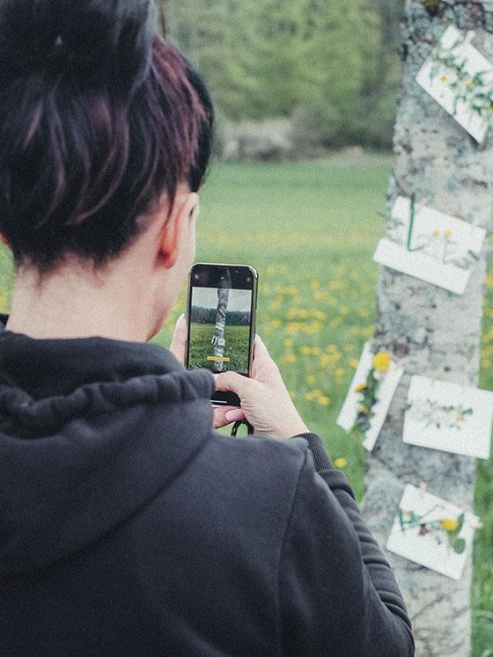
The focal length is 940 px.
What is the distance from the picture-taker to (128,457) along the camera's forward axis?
91 cm

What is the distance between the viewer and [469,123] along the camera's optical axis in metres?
2.25

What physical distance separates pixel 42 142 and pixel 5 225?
107mm

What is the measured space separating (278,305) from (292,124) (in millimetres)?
23048

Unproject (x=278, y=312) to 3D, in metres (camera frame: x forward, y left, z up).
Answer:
(7.15, -0.24, 0.12)

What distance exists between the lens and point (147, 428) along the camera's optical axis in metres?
0.93

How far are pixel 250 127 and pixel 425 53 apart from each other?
26.7 meters

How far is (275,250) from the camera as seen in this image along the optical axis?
35.8ft

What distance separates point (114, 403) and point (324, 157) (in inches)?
1133

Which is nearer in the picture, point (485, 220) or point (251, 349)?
point (251, 349)

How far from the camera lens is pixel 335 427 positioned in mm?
4340

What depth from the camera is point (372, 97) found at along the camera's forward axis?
111ft

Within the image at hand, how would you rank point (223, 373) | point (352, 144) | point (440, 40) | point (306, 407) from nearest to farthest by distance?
point (223, 373), point (440, 40), point (306, 407), point (352, 144)

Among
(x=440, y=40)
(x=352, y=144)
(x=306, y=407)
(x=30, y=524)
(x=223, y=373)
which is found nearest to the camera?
(x=30, y=524)

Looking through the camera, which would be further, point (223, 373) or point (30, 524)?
point (223, 373)

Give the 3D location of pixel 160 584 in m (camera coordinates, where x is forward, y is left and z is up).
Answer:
(0.92, 0.08, -0.25)

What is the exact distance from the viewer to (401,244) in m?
2.33

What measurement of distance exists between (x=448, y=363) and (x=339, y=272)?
22.4 ft

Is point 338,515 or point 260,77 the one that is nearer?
point 338,515

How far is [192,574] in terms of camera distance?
92cm

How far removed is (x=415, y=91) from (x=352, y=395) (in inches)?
30.4

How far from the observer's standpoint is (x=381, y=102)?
32.0 m

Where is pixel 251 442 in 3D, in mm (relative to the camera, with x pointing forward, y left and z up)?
(964, -5, -117)
